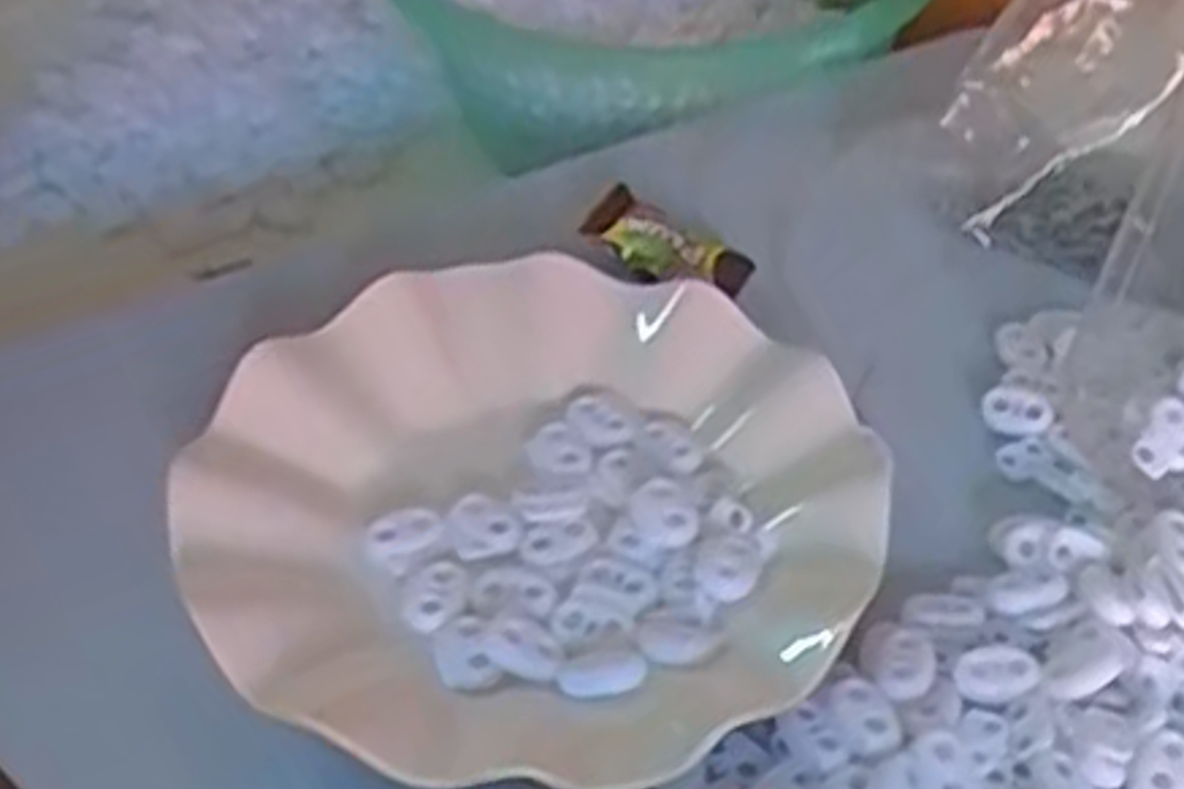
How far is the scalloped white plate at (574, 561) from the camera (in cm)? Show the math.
Edge pixels: (167, 525), (889, 525)
Physical span ~ 19.3 cm
Span in the image = 889 - 167 = 722 px
Focal length ~ 1510 px
Depth = focal length * physical span / span in the image = 1510 * 19.3 / 722 = 40.4 cm
